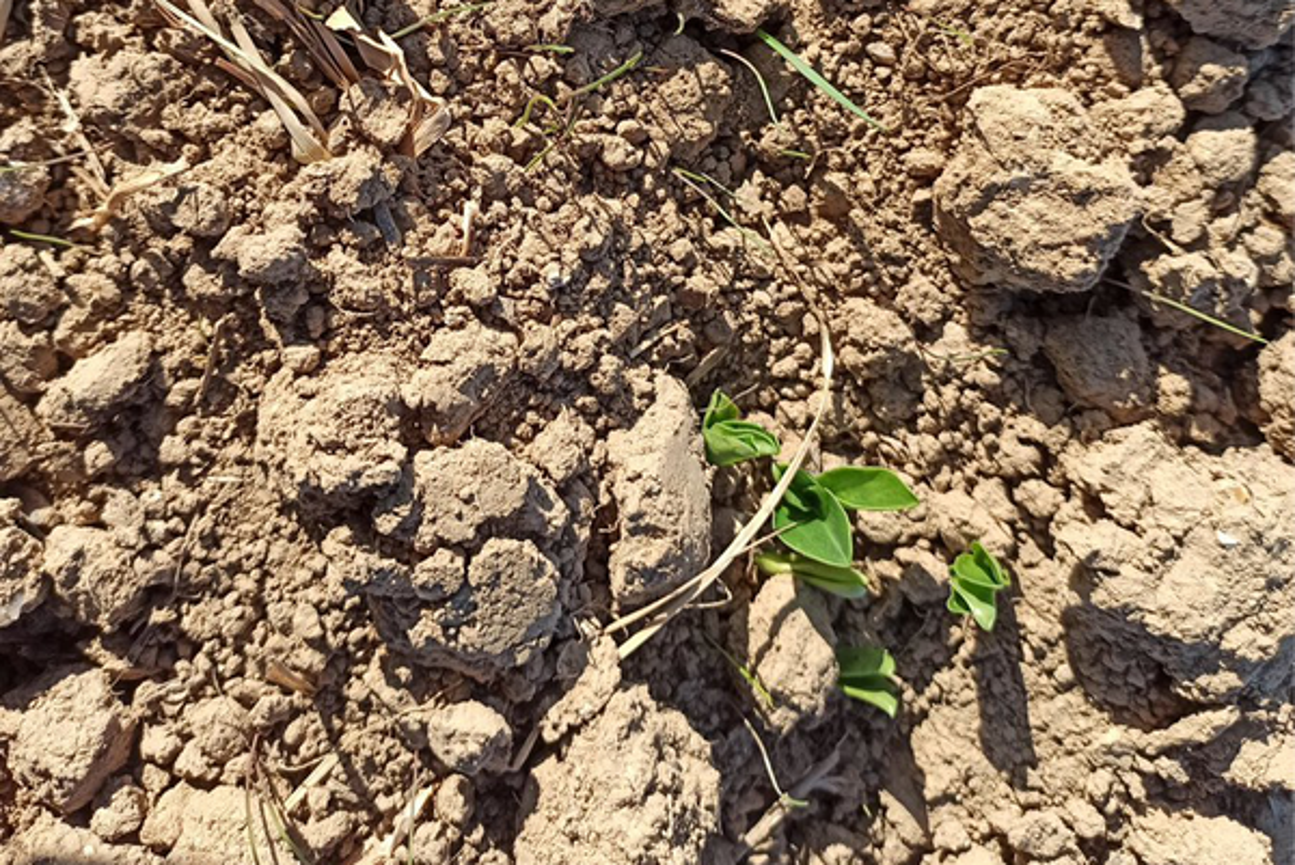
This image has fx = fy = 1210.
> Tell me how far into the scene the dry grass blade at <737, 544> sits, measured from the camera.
~41.8 centimeters.
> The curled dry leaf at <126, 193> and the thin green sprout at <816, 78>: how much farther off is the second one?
~7.4 centimeters.
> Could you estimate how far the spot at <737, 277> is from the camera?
~44.6 centimeters.
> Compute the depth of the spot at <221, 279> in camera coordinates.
~36.3 centimeters.
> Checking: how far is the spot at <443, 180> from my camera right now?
~38.9 centimeters.
